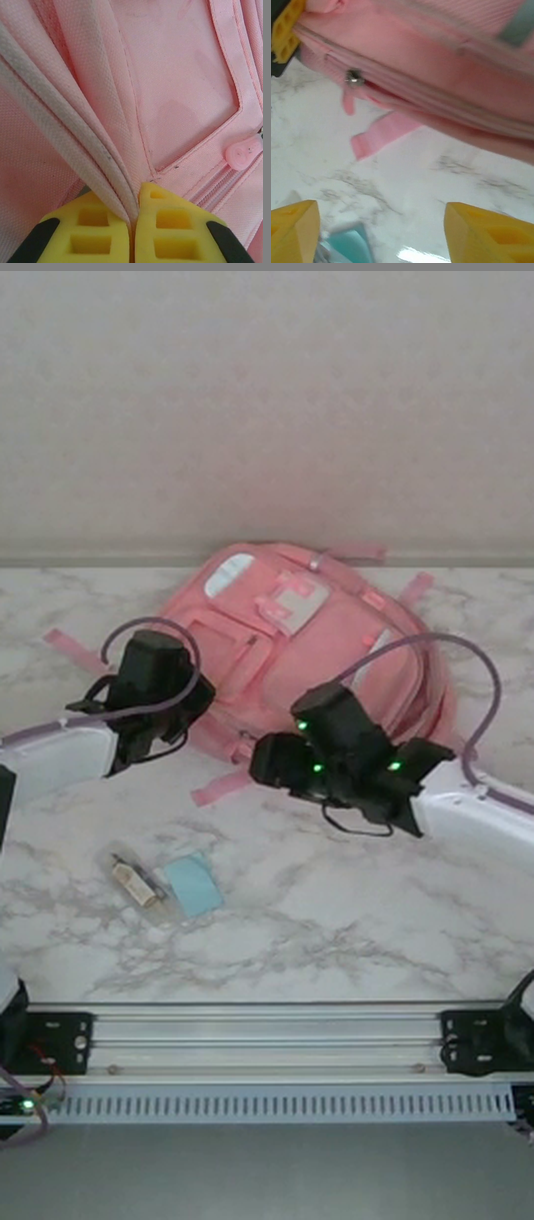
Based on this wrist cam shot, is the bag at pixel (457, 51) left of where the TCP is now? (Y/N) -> N
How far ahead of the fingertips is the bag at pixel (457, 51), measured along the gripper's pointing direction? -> 1.4 inches
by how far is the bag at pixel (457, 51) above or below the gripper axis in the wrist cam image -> Up: 2.2 inches
